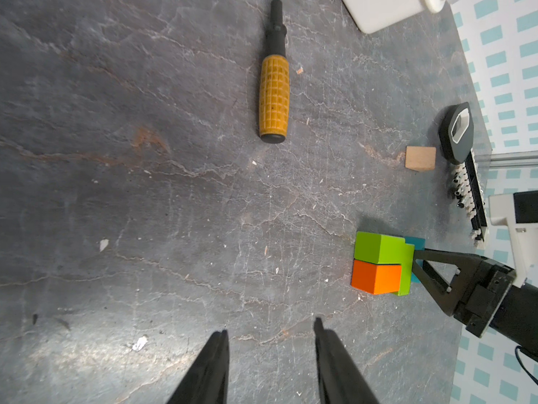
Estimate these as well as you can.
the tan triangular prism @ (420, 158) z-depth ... 345 mm
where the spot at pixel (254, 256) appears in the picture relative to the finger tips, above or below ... above
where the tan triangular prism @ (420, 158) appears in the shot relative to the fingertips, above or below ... above
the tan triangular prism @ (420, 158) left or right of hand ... right
